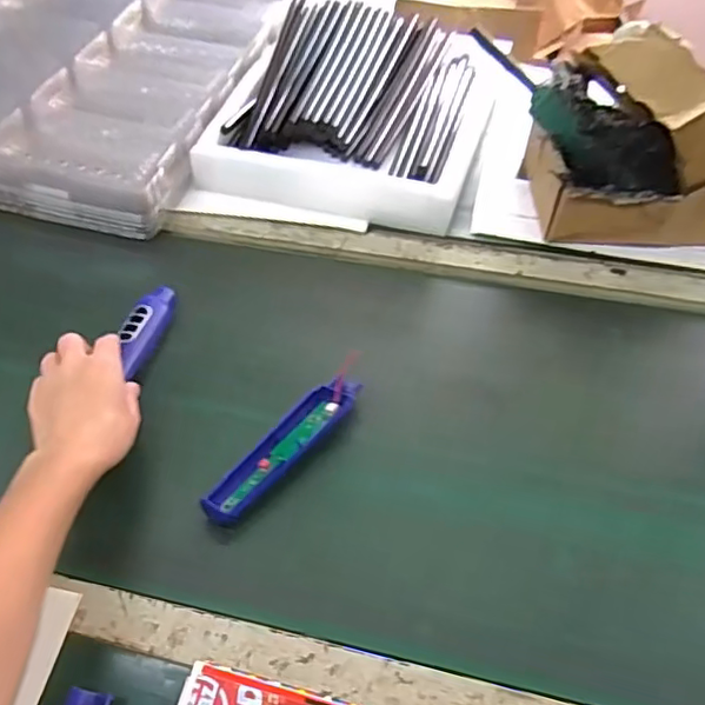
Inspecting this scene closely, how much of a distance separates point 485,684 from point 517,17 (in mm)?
1270

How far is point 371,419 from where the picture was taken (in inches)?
21.39

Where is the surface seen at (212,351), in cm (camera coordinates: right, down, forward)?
(-13.2, 0.1, 60.9)

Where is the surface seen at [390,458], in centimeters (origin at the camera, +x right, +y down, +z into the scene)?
(2.8, 8.6, 52.5)

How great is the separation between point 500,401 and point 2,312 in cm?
46.8

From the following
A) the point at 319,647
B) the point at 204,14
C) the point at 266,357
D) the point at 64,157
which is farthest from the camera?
the point at 204,14

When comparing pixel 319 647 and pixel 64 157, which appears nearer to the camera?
pixel 319 647

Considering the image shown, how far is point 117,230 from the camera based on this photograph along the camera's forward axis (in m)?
0.71

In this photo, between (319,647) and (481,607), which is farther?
(481,607)

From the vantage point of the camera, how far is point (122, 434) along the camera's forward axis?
1.514ft

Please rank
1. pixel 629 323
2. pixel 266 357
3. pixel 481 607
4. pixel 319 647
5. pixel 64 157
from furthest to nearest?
1. pixel 64 157
2. pixel 629 323
3. pixel 266 357
4. pixel 481 607
5. pixel 319 647

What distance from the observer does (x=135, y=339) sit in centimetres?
58.7

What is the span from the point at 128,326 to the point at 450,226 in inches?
13.79

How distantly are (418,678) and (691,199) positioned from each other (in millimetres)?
510

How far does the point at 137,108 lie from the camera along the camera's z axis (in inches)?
32.89

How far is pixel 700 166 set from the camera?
27.30 inches

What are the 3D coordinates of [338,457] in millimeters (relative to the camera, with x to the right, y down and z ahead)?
(-13, 86, 525)

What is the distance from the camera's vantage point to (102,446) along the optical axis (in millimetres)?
435

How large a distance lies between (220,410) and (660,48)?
0.55m

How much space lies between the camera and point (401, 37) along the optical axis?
0.93 m

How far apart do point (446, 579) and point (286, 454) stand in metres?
0.15

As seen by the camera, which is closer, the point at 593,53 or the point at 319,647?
the point at 319,647

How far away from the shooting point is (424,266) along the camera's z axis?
71.3 centimetres
